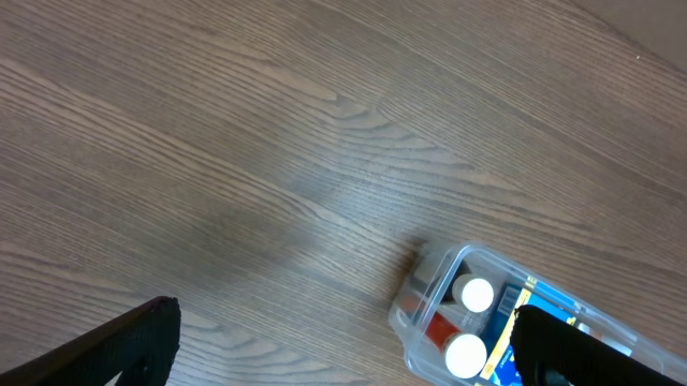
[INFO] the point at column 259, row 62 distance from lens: 380 mm
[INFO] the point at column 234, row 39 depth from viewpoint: 375 mm
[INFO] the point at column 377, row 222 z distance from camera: 403 mm
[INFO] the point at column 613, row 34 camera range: 461 mm
